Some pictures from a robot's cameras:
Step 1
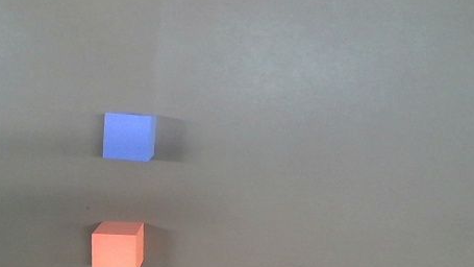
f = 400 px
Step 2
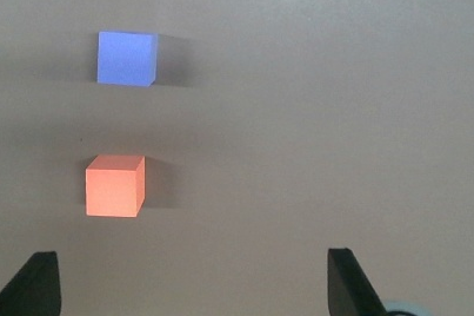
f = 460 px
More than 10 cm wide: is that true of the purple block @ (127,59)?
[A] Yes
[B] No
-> [B] No
